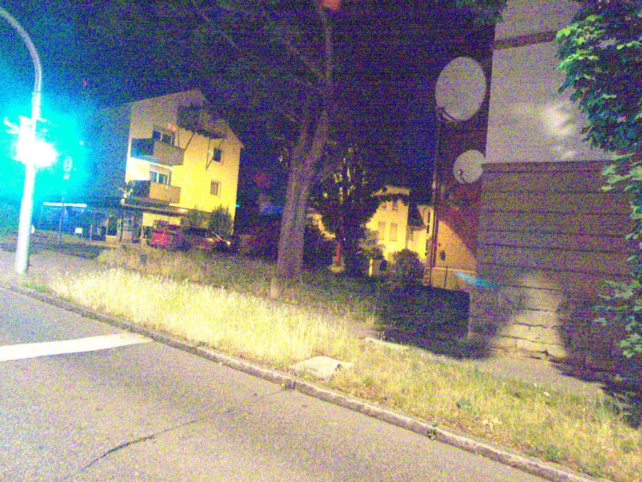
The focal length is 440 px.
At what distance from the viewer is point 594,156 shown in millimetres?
6595

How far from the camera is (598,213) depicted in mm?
6493

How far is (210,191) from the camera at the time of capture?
35788 millimetres

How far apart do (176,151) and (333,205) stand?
1496 centimetres

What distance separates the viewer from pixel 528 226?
22.8ft

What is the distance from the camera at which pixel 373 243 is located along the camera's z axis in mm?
38290

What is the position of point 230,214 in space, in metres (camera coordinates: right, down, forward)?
(-6.78, -1.92, 33.04)

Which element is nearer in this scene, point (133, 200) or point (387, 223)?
point (133, 200)

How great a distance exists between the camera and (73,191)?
3230cm

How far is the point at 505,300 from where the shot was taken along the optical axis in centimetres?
699

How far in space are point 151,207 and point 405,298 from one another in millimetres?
24089

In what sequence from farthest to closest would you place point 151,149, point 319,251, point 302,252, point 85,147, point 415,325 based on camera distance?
1. point 85,147
2. point 151,149
3. point 319,251
4. point 302,252
5. point 415,325

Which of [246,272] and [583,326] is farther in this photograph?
[246,272]

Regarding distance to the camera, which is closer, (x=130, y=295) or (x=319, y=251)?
(x=130, y=295)

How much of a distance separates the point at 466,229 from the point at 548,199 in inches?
552

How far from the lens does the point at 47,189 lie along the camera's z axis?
3411cm

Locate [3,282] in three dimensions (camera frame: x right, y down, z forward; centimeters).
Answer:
(-598, 76, 831)

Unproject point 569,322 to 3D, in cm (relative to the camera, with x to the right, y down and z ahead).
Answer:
(368, 117, 651)

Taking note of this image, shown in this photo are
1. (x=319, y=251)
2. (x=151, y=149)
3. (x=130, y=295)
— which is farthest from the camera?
(x=151, y=149)

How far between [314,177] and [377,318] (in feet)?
16.1

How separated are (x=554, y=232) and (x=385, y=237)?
3512 cm

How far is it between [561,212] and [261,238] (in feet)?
50.9

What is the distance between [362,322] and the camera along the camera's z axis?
825 cm
